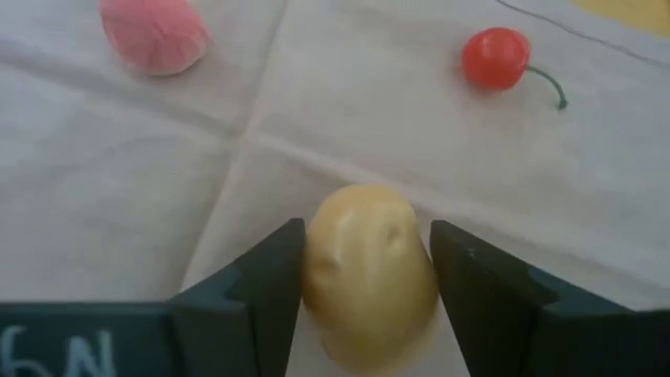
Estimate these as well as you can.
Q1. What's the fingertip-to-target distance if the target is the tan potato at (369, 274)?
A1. 22 millimeters.

